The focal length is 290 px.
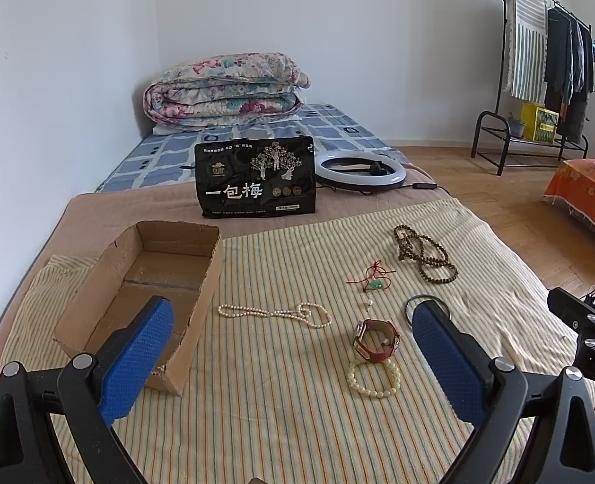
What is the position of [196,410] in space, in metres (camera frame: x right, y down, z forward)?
(-0.107, 0.186, 0.265)

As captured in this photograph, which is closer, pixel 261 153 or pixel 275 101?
pixel 261 153

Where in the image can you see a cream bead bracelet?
[373, 380]

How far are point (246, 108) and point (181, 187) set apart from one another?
674mm

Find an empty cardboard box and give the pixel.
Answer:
[147,293]

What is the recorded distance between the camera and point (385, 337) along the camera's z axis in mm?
347

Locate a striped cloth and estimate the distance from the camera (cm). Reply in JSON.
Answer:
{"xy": [289, 416], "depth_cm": 26.7}

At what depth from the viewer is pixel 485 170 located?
1634 millimetres

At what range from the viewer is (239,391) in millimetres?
288

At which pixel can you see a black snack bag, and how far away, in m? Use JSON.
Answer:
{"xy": [256, 180], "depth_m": 0.552}

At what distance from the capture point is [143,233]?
0.450 m

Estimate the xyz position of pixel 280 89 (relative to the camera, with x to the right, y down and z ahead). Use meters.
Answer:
(-0.073, -0.659, 1.147)

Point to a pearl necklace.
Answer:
[284, 313]

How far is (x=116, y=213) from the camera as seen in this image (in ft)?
1.903

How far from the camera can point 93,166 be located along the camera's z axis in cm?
72.6

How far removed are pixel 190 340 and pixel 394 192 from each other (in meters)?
0.551

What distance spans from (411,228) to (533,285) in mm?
271

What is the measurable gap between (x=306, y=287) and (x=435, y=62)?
6.485ft

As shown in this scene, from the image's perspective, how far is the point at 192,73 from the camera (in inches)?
39.97

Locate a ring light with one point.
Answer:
(360,173)

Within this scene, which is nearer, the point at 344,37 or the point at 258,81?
the point at 258,81

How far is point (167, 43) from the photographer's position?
4.146 feet
